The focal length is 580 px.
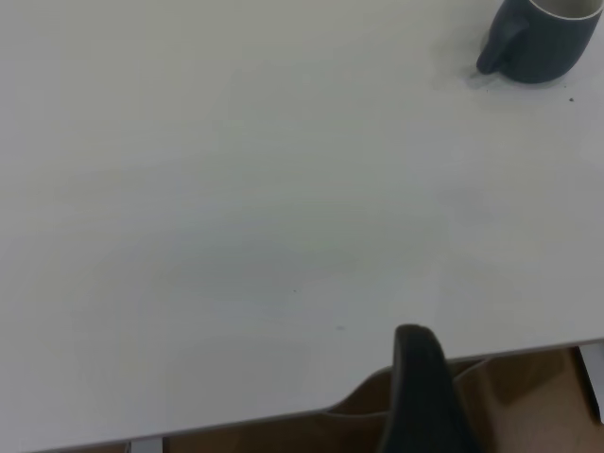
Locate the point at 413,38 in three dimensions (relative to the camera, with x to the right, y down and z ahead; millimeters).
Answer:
(121, -204, 633)

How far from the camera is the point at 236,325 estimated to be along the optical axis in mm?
487

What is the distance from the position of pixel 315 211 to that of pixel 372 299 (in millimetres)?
98

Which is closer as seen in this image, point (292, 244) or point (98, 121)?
point (292, 244)

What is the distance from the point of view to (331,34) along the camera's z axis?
2.066 ft

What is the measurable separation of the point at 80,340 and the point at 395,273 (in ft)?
0.89

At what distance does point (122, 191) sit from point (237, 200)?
0.10m

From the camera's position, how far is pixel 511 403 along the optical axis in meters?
1.29

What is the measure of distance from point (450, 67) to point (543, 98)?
0.10 meters

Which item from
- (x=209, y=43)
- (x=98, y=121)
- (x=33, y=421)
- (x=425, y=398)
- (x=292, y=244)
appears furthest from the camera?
(x=209, y=43)

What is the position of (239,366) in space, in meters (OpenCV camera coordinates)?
(-0.051, 0.114, 0.472)

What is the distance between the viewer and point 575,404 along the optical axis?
4.266 ft

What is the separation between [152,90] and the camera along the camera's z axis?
0.59m

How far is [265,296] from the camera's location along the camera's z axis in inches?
19.65

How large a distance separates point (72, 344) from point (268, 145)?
0.25 metres

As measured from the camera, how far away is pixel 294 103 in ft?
1.93

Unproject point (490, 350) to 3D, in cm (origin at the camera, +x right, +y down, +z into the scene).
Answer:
(15.8, 10.4, 48.7)

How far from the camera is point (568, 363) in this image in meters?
1.34

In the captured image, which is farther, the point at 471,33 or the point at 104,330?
the point at 471,33

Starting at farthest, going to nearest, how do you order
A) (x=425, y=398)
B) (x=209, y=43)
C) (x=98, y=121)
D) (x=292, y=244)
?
(x=209, y=43) > (x=98, y=121) > (x=292, y=244) > (x=425, y=398)

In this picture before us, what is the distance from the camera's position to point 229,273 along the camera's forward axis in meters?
0.51

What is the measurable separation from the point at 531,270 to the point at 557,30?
0.22m
